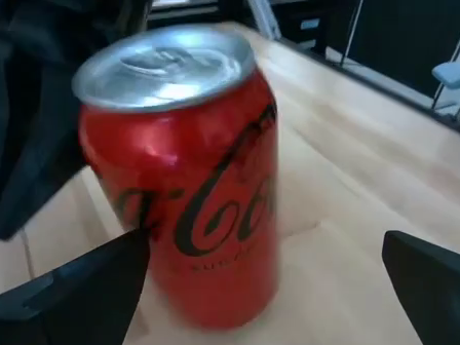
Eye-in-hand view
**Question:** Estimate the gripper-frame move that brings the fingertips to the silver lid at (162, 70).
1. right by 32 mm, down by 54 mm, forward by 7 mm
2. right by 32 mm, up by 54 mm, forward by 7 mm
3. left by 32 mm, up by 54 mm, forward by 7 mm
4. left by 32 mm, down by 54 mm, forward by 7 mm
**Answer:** 3.

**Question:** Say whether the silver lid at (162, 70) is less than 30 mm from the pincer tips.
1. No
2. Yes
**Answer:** 1.

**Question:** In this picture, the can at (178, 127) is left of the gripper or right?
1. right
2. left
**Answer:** 2.

